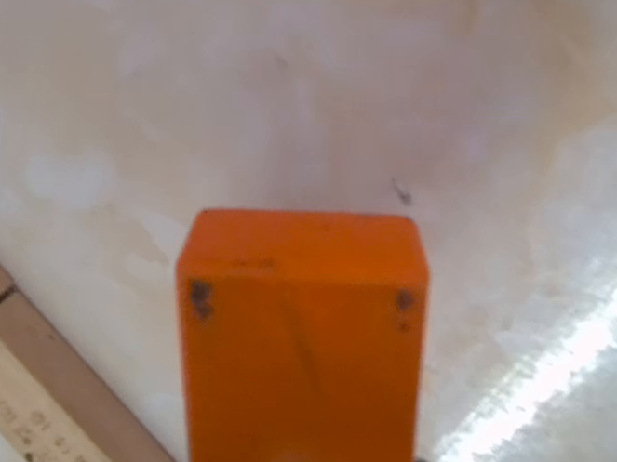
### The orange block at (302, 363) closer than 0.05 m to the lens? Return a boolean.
False

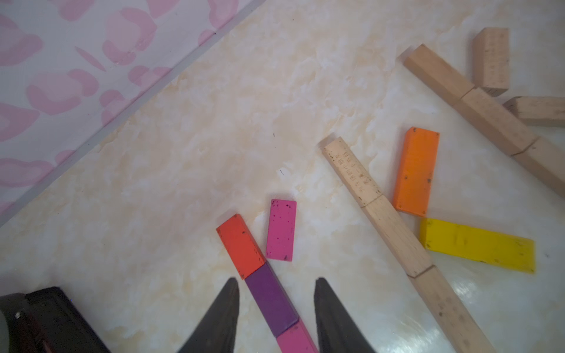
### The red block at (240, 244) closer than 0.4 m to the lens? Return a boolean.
True

